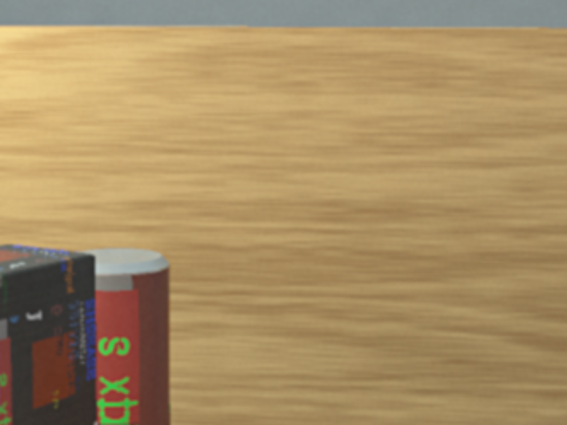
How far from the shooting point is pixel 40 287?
0.441 meters

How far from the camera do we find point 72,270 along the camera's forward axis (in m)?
0.453

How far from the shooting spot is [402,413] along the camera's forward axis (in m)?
1.149

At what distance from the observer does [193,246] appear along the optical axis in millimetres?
1144
